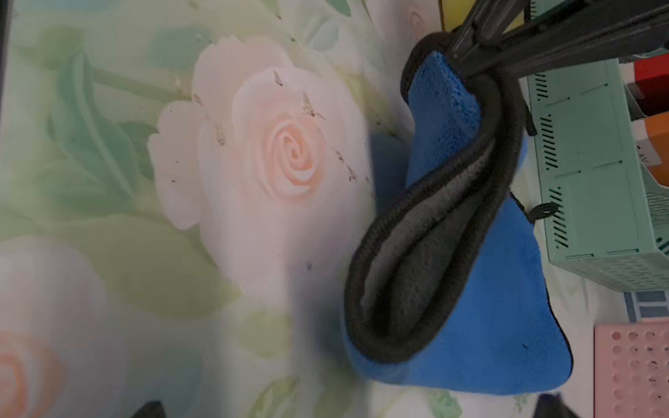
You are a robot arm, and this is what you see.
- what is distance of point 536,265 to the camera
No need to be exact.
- 14 in.
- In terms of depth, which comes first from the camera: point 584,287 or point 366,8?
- Point 366,8.
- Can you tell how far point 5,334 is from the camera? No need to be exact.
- 5 in.
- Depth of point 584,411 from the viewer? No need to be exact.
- 16 in.
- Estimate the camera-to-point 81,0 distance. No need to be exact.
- 6 in.
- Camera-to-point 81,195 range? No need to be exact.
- 5 in.
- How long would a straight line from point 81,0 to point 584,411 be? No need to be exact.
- 20 in.
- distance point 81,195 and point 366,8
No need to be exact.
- 8 in.
